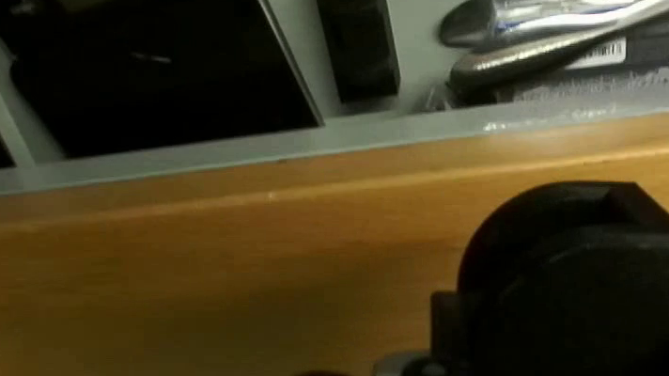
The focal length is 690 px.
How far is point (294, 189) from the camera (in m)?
0.314
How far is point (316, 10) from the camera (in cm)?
41.4
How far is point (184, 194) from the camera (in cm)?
32.3
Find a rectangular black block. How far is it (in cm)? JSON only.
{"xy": [359, 28], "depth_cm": 40.0}
